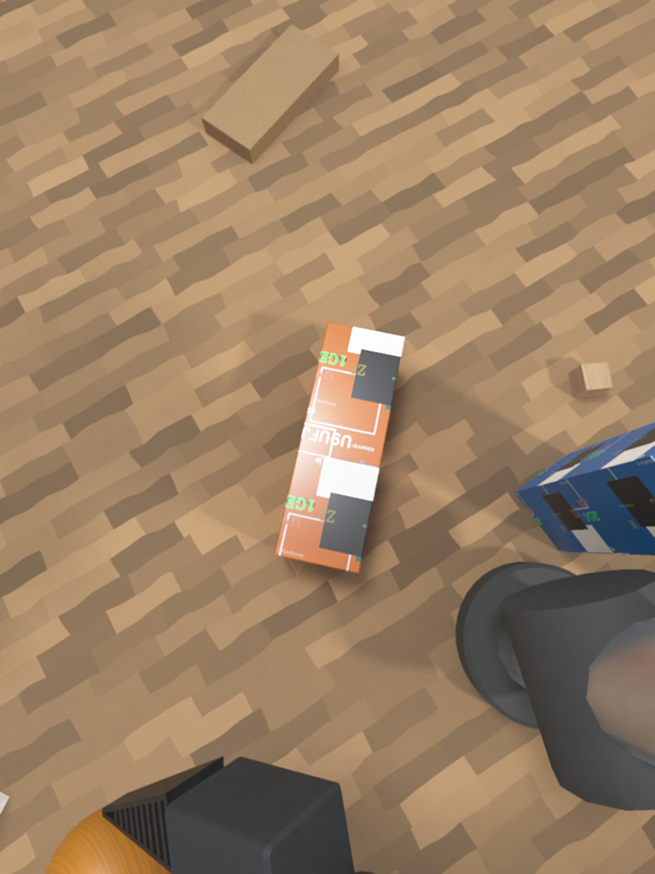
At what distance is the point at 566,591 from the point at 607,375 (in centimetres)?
24.5

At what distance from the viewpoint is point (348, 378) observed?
426 millimetres

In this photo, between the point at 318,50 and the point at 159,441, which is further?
the point at 318,50

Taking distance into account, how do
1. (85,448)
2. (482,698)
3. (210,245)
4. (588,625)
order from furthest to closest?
1. (210,245)
2. (85,448)
3. (482,698)
4. (588,625)

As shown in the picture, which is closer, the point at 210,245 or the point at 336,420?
the point at 336,420

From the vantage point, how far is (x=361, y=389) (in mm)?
424

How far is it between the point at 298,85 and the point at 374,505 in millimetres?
479

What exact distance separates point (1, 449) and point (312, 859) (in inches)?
18.86

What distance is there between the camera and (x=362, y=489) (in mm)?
406

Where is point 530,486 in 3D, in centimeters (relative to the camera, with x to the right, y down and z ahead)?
(18.8, 4.6, 45.6)

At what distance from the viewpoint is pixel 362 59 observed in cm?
59.4

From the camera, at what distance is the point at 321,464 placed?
0.411m

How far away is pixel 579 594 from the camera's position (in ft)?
1.059

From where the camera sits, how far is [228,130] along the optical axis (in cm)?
54.6

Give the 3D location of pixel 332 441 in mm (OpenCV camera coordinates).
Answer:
(4, 4, 415)

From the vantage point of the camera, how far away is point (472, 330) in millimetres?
520

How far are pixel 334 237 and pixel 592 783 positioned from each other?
0.517 meters

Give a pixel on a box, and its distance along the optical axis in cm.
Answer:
(340, 448), 41.3 cm
